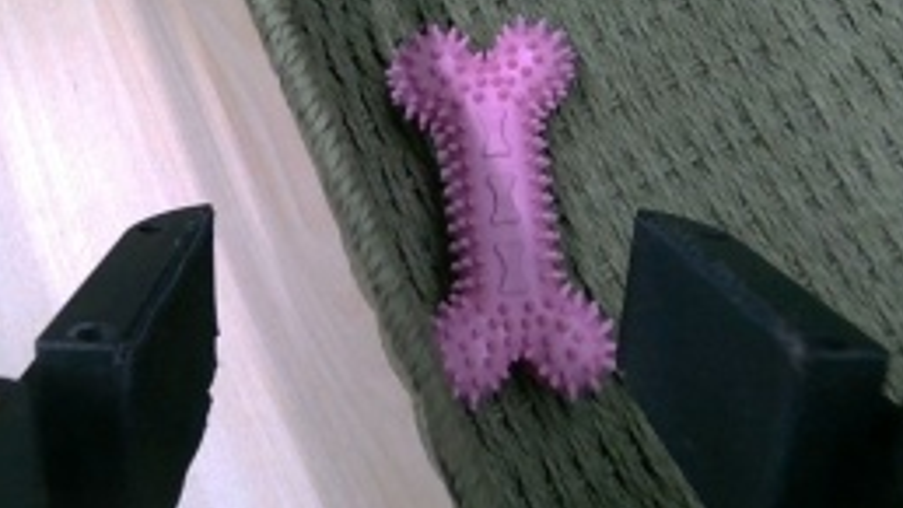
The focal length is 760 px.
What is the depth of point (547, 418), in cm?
24.0
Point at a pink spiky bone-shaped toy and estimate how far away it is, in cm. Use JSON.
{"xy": [502, 208], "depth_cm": 22.6}
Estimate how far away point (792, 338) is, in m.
0.068
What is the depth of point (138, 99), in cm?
27.8
